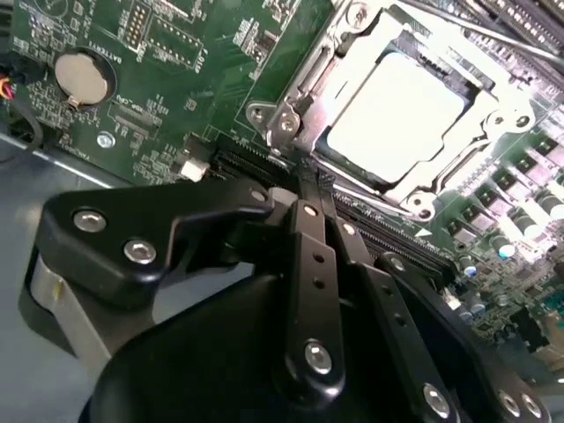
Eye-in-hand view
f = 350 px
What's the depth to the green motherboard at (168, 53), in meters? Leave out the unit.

0.134

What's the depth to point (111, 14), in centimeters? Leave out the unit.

12.7

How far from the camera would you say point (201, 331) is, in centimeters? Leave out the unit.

6.6

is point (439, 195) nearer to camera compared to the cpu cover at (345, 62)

No

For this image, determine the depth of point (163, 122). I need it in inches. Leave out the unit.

5.9

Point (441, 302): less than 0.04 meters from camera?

No

